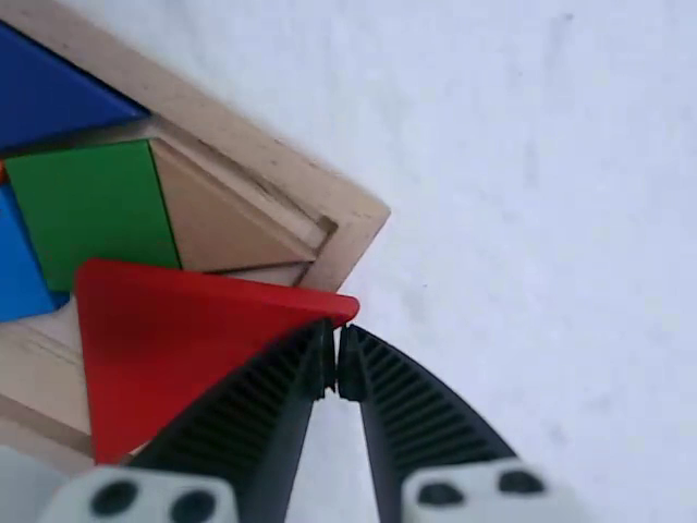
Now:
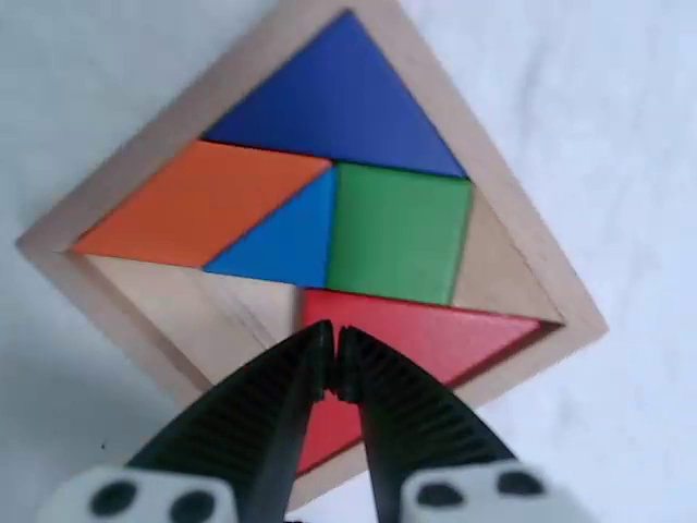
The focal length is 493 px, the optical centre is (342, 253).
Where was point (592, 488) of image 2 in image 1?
[505, 375]
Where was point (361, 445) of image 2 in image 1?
hidden
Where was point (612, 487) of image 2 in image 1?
[527, 366]
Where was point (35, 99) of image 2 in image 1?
out of view
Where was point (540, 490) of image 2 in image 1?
on the gripper
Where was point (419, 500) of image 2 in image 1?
on the gripper
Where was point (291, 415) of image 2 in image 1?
on the gripper
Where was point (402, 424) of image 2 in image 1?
on the gripper
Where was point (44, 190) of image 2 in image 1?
out of view
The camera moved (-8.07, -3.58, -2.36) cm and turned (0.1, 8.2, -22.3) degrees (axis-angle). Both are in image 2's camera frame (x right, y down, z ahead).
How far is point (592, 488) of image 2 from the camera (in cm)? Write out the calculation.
Same point in image 1: (505, 375)
Lens distortion: small
Without the rotation = (505, 375) rotated by (-0.1, -8.2, 22.3) degrees = (375, 410)
Shift in x = 375 − 592 = -217 px
Pixels from centre = 375 − 342 = 33 px
Depth = (focal length × move right − pixels from centre × move ahead) / shift = (493 × (-8.07) − 33 × (-2.36)) / (-217) = (-3978.51 − (-77.88)) / (-217) = -3900.63 / (-217) = 18.0 cm
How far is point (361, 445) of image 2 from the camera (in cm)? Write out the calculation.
Same point in image 1: hidden, so can't triangulate
Depth ≈ 16.9 cm
